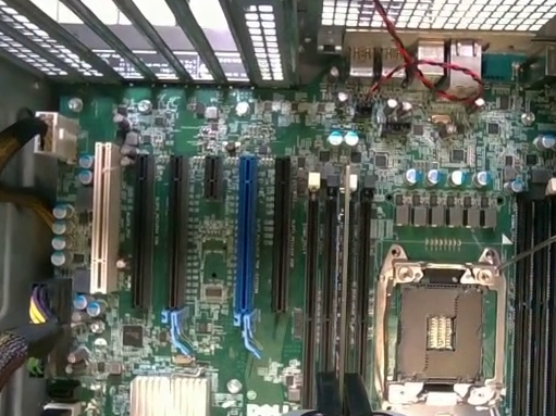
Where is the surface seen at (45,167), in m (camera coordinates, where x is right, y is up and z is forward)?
(-0.137, 0.023, 0.260)

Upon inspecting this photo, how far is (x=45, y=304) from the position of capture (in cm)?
22.8

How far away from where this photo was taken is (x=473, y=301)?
24.5 centimetres

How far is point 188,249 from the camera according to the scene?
259 millimetres

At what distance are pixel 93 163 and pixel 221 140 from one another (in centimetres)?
7.6

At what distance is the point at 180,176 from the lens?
25.2cm

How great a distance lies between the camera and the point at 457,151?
251mm

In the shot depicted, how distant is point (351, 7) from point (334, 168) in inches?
3.45

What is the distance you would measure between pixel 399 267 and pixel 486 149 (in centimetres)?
8.9

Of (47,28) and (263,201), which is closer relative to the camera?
(47,28)

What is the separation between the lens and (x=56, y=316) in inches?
9.57

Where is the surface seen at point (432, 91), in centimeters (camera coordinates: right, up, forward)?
(9.3, 7.0, 25.3)

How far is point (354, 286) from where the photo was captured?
249 mm

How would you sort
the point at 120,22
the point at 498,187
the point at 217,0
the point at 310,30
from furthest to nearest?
the point at 498,187
the point at 310,30
the point at 120,22
the point at 217,0

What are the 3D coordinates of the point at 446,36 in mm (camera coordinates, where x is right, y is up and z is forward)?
(89, 91, 223)

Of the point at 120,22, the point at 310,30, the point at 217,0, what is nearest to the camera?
the point at 217,0

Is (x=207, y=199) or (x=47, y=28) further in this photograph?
(x=207, y=199)

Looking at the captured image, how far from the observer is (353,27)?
222 mm

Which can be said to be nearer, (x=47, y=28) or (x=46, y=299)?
(x=47, y=28)

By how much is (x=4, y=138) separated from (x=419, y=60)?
20.4cm

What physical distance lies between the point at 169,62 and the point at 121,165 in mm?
67

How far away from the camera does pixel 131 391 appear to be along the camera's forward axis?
0.810ft

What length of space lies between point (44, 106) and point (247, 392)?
0.21m
